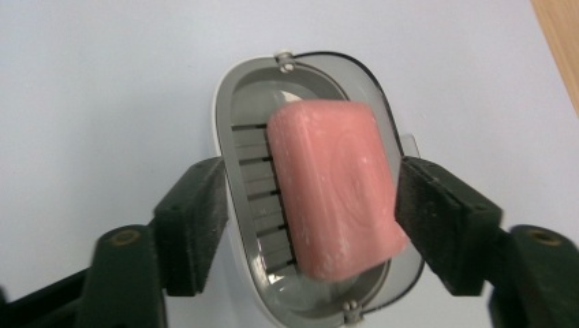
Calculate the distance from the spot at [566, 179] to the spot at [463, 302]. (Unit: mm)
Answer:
Somewhere around 110 mm.
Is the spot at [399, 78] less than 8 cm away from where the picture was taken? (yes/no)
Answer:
No.
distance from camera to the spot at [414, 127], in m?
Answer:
Somewhere near 0.194 m.
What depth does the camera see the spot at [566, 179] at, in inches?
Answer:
7.7 in.
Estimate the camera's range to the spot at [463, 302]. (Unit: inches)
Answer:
Around 7.0 in.
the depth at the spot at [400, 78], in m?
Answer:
It's about 0.199 m away.
